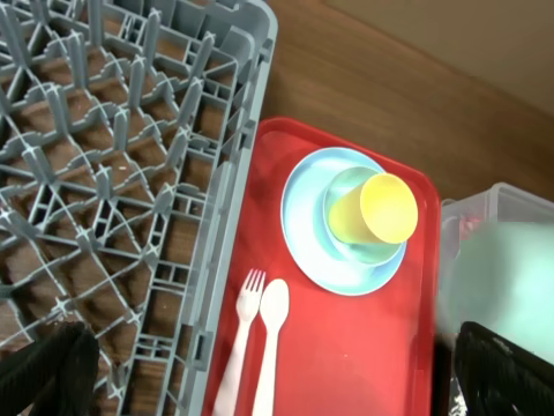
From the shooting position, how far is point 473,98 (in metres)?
0.652

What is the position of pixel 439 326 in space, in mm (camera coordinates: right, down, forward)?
(218, 159, 500)

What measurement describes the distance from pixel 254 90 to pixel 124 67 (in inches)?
5.71

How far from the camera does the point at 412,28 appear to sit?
58.7cm

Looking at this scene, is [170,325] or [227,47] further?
[227,47]

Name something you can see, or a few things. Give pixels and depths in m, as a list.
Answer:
- yellow cup [386, 208]: 0.396 m
- pale bowl [365, 252]: 0.437 m

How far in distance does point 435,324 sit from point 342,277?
158 millimetres

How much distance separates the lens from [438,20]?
56.5cm

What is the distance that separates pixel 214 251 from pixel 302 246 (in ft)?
0.457

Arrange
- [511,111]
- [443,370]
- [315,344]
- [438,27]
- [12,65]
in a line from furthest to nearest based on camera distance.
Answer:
[511,111] > [438,27] > [443,370] > [315,344] > [12,65]

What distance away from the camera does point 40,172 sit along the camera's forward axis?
0.319 m

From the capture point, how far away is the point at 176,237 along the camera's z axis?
388mm

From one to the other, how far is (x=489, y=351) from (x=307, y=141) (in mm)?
420

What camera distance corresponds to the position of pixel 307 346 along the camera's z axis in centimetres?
42.3

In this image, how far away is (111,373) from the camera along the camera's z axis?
0.330m

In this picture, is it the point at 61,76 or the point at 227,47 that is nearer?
the point at 61,76

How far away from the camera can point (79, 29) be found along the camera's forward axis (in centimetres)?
39.1

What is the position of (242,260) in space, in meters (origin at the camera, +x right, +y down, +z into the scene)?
(-0.038, 0.058, 0.414)
